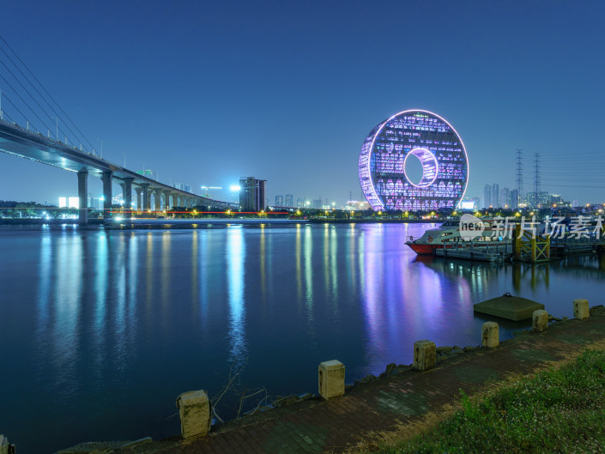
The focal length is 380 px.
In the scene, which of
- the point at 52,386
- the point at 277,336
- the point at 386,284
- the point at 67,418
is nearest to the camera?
the point at 67,418

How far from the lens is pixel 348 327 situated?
17663mm

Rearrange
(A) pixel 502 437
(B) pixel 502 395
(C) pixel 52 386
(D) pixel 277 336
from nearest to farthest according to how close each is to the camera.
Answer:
(A) pixel 502 437 < (B) pixel 502 395 < (C) pixel 52 386 < (D) pixel 277 336

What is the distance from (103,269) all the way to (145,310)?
1800 cm

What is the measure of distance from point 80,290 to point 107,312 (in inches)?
310

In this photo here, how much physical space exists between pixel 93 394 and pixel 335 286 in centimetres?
1919

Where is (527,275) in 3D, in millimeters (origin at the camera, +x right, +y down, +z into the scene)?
(19363, 4158, 32609)

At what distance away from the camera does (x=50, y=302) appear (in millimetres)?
22858

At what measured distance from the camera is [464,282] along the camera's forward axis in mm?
29228

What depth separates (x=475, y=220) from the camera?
4588 centimetres

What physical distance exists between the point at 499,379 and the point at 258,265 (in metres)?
32.4

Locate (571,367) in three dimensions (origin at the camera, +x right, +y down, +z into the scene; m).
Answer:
(6.17, 3.24, 8.69)

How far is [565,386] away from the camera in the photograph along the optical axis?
7506 mm

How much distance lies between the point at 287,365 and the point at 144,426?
5.09 metres

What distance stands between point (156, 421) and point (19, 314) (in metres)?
15.3

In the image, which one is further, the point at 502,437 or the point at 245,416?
the point at 245,416

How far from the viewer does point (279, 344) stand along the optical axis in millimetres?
15422

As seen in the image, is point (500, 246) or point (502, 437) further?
point (500, 246)

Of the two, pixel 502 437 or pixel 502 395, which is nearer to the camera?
pixel 502 437

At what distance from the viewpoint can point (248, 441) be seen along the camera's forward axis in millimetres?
6672

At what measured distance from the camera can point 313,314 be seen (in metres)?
20.1

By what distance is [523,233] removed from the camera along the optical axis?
131ft

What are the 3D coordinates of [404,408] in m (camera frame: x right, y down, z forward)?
(2.06, 3.67, 7.65)
